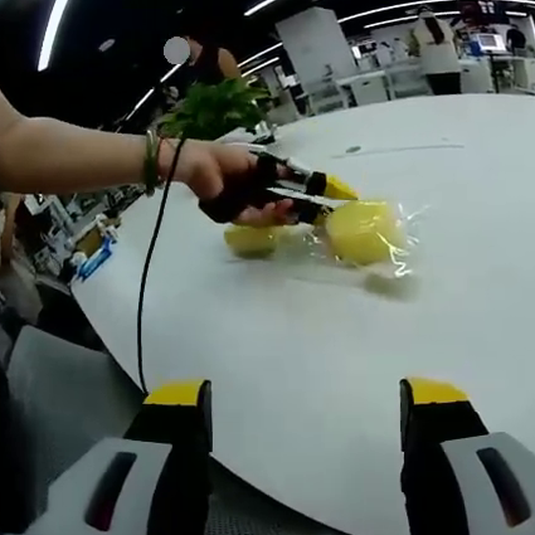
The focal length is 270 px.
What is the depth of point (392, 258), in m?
0.270
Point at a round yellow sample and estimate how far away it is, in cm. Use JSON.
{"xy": [363, 232], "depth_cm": 26.5}
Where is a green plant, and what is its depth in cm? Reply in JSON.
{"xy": [209, 112], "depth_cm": 67.3}
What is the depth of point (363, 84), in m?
2.532
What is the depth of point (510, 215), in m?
0.244
